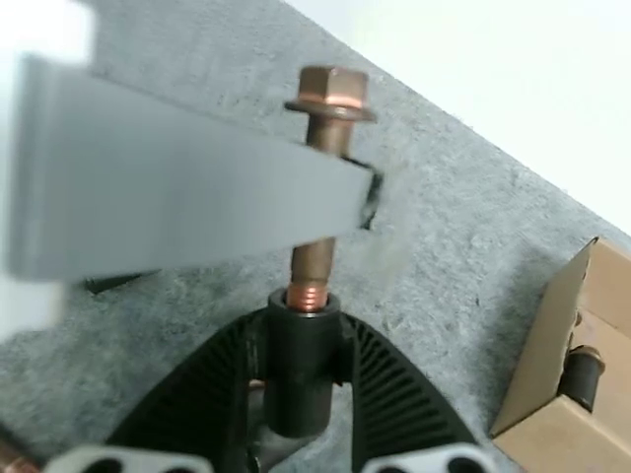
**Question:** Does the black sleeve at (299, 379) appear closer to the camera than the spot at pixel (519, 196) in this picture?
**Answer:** yep

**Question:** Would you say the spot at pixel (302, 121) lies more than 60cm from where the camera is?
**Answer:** nope

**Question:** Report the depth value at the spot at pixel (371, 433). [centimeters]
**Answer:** 8.4cm

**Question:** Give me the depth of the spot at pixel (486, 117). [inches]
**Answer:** 17.9in

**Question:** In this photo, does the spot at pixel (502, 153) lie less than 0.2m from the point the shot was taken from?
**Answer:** nope

